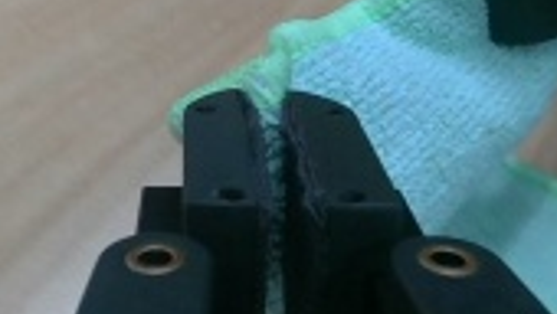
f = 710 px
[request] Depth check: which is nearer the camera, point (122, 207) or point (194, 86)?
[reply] point (122, 207)
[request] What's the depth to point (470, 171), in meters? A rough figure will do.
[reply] 0.15
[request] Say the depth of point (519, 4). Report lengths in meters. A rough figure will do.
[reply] 0.15
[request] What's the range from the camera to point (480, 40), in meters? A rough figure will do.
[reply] 0.16
